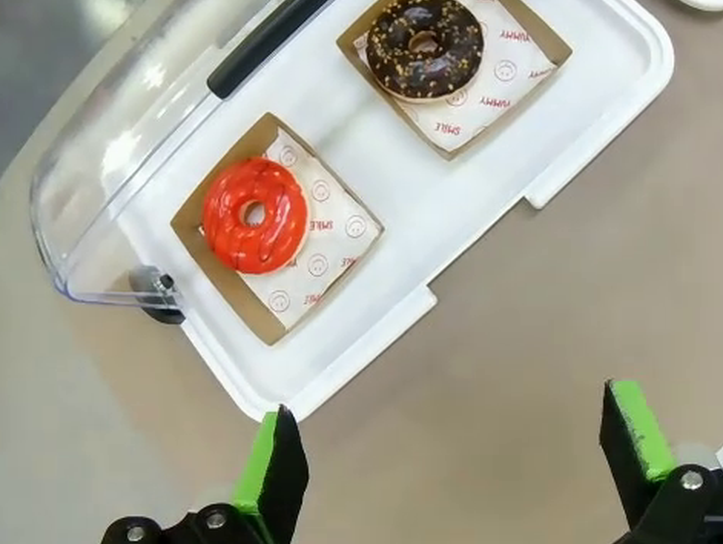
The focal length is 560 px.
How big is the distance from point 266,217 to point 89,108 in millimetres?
160

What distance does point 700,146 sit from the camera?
37.5cm

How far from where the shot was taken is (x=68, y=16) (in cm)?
166.6

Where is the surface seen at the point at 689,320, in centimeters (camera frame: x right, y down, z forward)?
(25.0, 4.0, 37.5)

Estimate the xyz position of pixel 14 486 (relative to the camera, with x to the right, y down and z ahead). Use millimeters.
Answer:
(-1172, 728, 1523)

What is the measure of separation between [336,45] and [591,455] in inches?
15.03

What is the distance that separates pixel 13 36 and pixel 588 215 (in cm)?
223.7

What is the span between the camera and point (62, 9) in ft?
5.509

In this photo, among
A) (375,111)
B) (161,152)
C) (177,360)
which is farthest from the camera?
(177,360)

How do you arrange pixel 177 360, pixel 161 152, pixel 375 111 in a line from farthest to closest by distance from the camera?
pixel 177 360, pixel 375 111, pixel 161 152

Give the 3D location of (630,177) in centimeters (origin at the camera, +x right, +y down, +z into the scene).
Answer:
(20.7, -7.1, 39.1)

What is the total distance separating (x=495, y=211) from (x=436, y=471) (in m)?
0.209

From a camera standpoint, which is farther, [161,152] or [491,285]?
[491,285]

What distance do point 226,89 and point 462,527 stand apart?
36.5cm

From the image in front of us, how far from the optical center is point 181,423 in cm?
48.6

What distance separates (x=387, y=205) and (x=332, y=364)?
0.430 ft

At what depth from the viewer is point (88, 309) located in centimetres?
51.8

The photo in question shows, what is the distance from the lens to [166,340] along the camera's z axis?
0.493 meters

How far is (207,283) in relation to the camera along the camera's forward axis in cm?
45.7

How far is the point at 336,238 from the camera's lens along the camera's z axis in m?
0.439

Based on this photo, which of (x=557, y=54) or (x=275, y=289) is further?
(x=275, y=289)

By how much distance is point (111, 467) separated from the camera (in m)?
1.388
